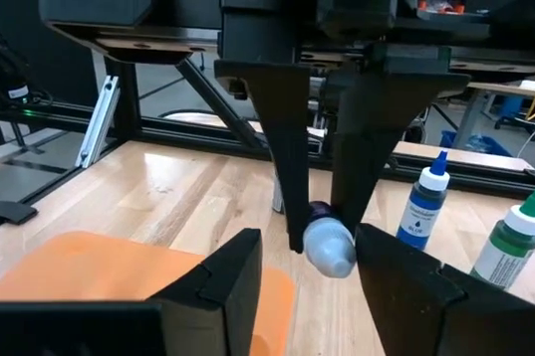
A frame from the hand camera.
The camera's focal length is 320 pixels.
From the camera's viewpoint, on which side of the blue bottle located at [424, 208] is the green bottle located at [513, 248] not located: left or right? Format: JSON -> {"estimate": "left"}
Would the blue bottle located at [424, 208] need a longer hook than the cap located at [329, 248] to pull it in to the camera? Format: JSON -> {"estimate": "yes"}
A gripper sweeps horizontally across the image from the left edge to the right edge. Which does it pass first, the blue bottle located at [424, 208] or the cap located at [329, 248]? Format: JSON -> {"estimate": "the cap"}
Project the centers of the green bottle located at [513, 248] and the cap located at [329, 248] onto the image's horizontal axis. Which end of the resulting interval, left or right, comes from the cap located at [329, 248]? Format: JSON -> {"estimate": "left"}
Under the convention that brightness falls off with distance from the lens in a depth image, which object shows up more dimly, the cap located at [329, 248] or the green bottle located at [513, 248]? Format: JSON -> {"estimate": "the green bottle"}
